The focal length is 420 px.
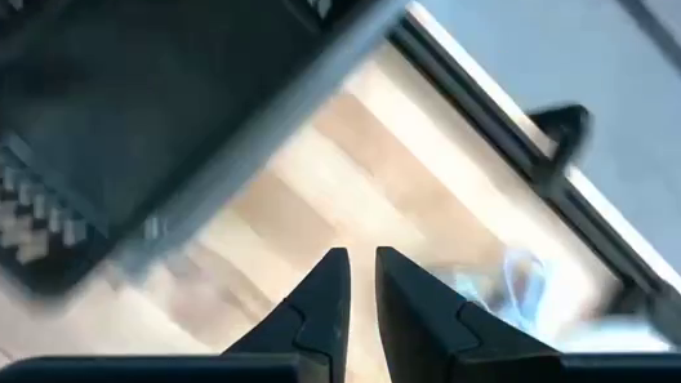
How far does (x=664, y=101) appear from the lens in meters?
1.50

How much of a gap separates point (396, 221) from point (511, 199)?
0.11m

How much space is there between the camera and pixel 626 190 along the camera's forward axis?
4.794 feet

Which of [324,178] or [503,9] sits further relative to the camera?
[503,9]

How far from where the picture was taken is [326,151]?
335 millimetres

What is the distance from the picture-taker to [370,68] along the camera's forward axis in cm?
34.4

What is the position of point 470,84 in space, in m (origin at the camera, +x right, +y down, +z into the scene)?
(0.107, -0.088, 0.351)

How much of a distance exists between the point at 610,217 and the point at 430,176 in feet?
0.55

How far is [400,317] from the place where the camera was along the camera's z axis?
0.271ft

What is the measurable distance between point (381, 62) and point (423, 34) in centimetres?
4.0

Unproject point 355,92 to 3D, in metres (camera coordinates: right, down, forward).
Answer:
(0.012, -0.080, 0.341)

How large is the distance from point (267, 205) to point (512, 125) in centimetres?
21.4

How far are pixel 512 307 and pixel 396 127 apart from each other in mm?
174

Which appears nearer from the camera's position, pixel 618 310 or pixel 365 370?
pixel 365 370

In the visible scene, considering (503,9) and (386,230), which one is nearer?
(386,230)

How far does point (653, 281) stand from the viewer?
0.38m

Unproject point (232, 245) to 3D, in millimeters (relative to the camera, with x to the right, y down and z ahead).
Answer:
(-82, 41, 318)

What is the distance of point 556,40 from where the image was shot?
1.41 metres

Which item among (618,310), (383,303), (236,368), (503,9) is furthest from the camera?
(503,9)

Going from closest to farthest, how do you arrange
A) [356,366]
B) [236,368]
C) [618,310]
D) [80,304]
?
[236,368], [80,304], [356,366], [618,310]

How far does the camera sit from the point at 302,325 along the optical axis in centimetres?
6.5

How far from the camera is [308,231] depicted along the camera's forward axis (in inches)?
13.05

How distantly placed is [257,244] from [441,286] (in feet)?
0.84
